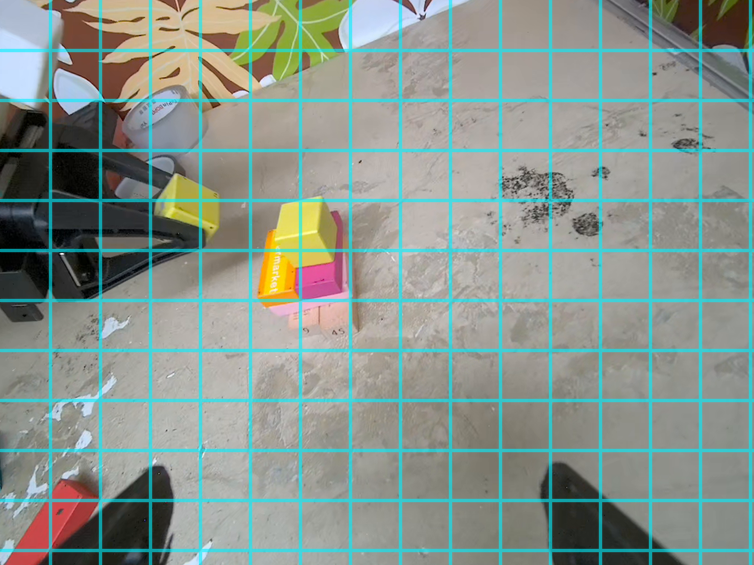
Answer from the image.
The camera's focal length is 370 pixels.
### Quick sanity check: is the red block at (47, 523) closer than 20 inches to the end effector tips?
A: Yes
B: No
A

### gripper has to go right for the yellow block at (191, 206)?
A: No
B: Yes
A

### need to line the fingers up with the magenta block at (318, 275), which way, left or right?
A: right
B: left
B

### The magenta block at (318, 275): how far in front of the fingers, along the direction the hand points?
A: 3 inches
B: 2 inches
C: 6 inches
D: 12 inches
C

